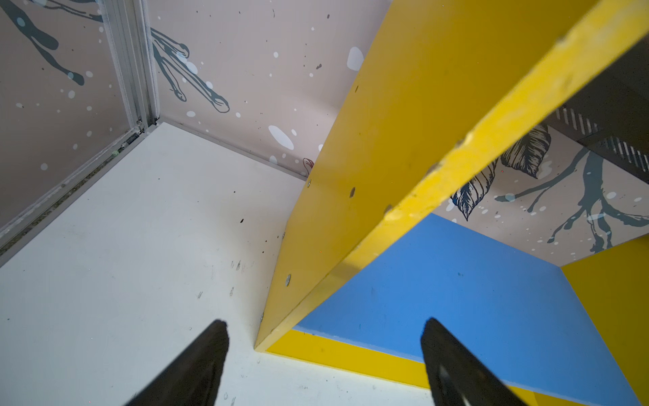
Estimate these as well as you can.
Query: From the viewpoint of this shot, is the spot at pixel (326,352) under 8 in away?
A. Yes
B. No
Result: B.
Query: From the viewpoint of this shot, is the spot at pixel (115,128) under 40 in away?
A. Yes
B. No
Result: A.
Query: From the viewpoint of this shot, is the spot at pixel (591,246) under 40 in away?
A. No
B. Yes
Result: B.
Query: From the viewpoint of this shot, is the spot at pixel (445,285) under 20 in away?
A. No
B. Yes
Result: B.
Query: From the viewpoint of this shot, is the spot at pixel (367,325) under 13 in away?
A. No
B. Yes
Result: B.
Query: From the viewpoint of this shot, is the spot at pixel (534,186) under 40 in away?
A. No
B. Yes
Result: B.
